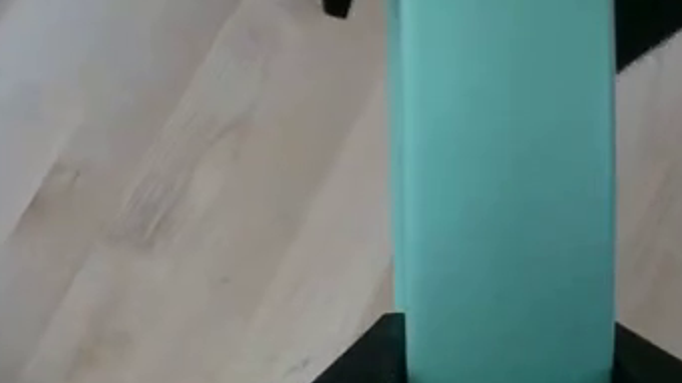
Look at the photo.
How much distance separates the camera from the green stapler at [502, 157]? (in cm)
Roughly 8.0cm

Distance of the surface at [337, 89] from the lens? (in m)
Roughly 0.322m

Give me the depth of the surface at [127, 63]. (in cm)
Roughly 36.5cm

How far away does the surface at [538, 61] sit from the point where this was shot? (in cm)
Roughly 7.9cm

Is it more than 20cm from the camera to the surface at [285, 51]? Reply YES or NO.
YES

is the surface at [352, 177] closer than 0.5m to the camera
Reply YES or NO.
YES

